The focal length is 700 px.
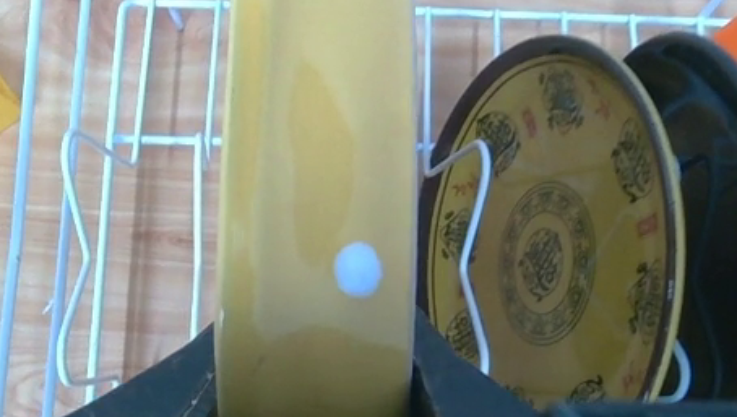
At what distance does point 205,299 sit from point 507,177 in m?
0.143

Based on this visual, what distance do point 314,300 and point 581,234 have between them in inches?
5.58

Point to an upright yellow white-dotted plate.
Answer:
(317,163)

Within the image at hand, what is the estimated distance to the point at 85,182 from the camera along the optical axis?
12.21 inches

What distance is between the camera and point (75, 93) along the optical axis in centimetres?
30.2

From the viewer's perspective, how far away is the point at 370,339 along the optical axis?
8.6 centimetres

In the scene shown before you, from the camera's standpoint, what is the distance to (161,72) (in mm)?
320

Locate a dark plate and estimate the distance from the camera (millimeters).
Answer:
(732, 229), 174 millimeters

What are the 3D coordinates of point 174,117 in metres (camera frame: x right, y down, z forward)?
(-0.088, -0.041, 0.316)

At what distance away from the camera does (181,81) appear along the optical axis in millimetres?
319

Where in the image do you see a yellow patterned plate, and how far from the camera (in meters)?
(560, 229), 0.215 meters

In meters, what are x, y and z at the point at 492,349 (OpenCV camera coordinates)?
(0.042, 0.048, 0.235)

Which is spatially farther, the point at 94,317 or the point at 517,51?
the point at 94,317

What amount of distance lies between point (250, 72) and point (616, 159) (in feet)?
0.449

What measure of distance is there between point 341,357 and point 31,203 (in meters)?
0.266

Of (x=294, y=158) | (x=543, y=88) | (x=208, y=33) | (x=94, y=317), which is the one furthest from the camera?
(x=208, y=33)

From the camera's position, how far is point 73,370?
295 millimetres

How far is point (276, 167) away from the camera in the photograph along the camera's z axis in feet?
0.273

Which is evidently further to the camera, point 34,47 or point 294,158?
point 34,47

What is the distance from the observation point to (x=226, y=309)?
0.082m
